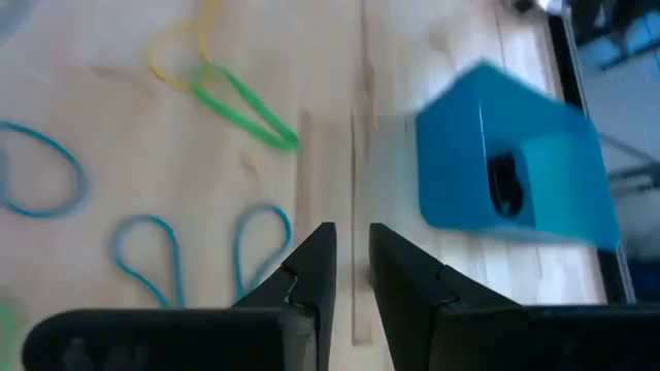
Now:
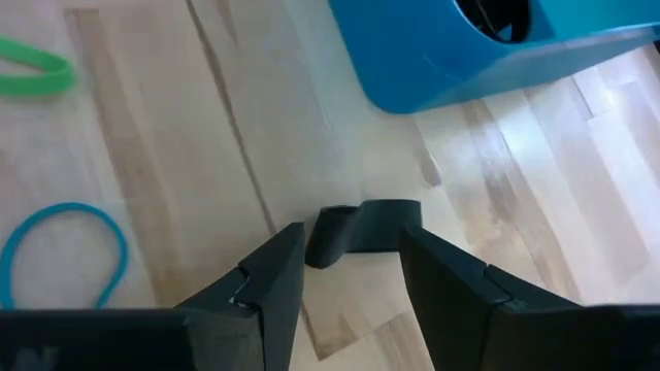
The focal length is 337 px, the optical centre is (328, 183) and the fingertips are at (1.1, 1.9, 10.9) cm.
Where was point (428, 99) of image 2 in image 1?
[453, 226]
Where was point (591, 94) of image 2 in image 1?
[545, 263]
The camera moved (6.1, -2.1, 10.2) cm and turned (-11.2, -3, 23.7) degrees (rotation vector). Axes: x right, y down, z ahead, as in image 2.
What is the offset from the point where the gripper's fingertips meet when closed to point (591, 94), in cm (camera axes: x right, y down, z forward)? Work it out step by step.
In image 1: (545, 263)
Lens distortion: small, but there's too little parallax to triangulate reliably
Depth by eye ~ 23.1 cm
Right of the camera ~ 18.3 cm
Down from the camera ~ -6.2 cm
From the fingertips = (right, down, depth) - fingertips = (18.3, -6.2, 23.1) - (1.1, 1.9, 10.9) = (17.2, -8.1, 12.2) cm
Would closing now pinch that exact spot? no
